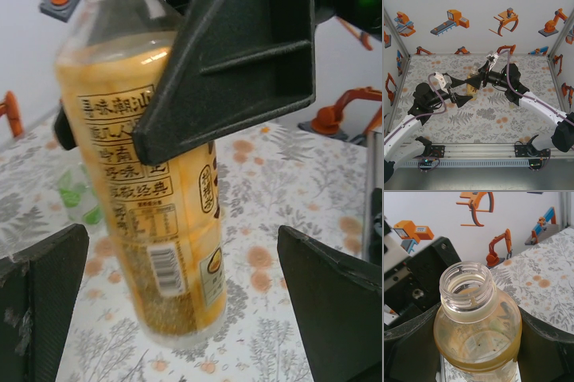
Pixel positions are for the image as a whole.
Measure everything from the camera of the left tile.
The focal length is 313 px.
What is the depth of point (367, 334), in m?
0.076
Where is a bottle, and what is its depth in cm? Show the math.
Pixel: (157, 199)
Endpoints: (93, 186), (216, 152)
Apparent span = sqrt((216 - 93)**2 + (186 - 152)**2) = 128 px
Physical span ~ 5.4 cm
Depth = focal length * physical span / apparent span = 313 * 5.4 / 128 = 13.2 cm
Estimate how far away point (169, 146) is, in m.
0.102
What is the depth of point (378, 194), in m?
0.570
